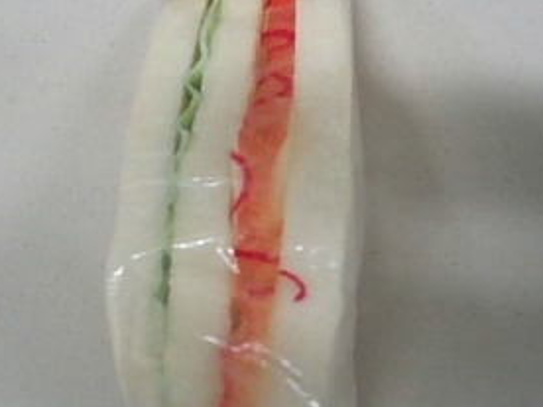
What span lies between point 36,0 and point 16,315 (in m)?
0.097

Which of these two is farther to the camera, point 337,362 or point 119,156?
point 119,156

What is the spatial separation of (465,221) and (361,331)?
4.4 cm

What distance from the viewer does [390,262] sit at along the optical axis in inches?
8.32

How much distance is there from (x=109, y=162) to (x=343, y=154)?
0.092 metres

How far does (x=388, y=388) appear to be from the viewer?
22.3cm

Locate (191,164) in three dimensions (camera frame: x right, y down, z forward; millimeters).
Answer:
(-15, -7, 146)

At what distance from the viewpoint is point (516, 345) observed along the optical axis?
8.36 inches

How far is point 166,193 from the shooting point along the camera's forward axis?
5.61 inches

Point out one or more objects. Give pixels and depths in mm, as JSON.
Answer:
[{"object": "sandwich", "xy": [242, 223], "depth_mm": 139}]

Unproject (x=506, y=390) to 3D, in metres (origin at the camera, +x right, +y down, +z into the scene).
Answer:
(0.067, 0.054, 0.217)

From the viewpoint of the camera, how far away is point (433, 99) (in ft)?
0.644

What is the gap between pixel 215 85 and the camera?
0.157 meters

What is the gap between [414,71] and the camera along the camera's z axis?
7.68 inches

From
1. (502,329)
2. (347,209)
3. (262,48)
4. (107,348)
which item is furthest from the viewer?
(107,348)

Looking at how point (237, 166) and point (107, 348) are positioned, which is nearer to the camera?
point (237, 166)

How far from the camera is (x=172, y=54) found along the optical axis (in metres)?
0.166

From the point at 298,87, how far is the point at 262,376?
6.0cm
